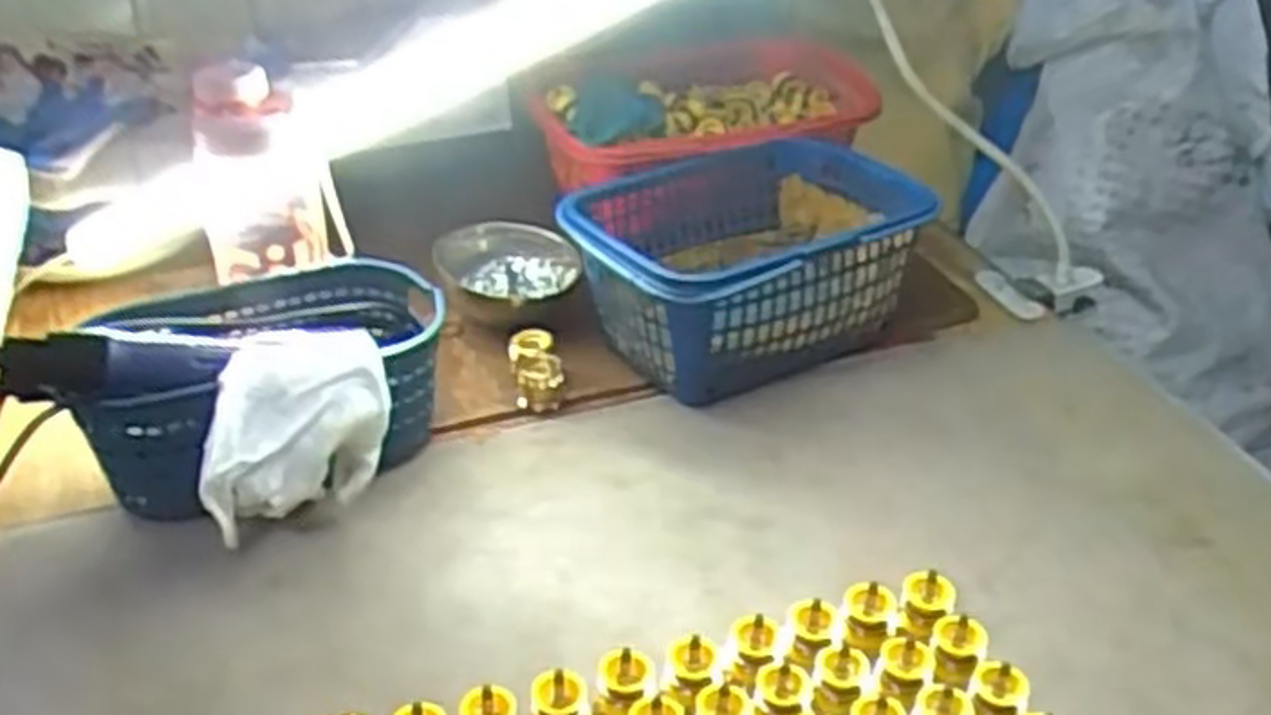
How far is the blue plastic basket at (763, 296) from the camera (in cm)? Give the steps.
Opposite edges: (599, 321), (939, 198)
Real size ~ 27.2 cm
Size in pixels = sqrt((939 - 599)**2 + (321 - 198)**2) = 362 px
Focal length ~ 1190 px
Distance = focal length * real size / size in pixels = 1190 * 27.2 / 362 = 89.4 cm
